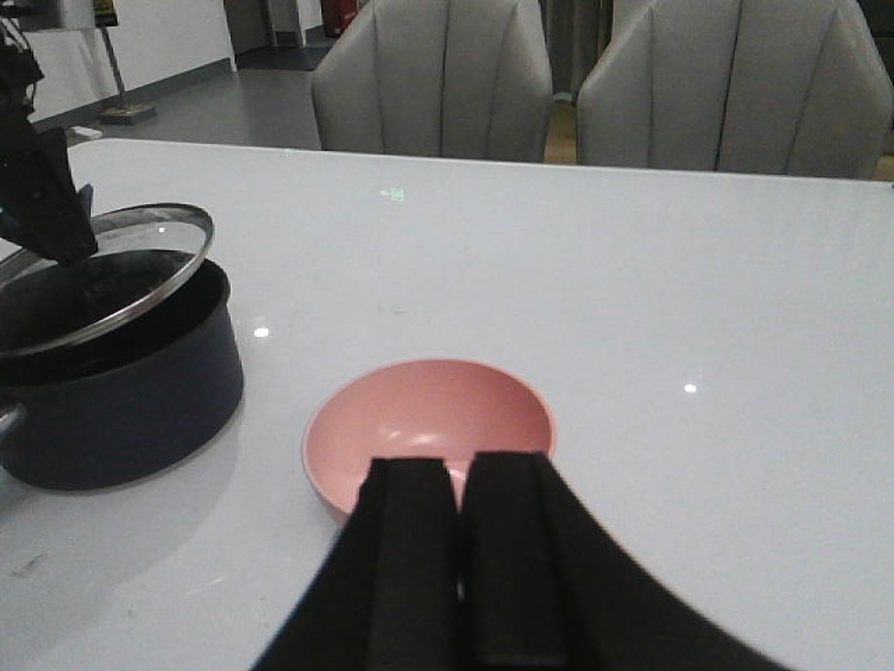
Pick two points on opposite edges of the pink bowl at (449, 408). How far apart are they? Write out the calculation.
Actual size ~ 13.5 cm
Edges: (303, 452), (548, 411)
Apparent size = sqrt((548 - 303)**2 + (452 - 411)**2) = 248 px
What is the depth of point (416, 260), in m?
0.68
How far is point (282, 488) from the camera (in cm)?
41.6
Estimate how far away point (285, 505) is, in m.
0.40
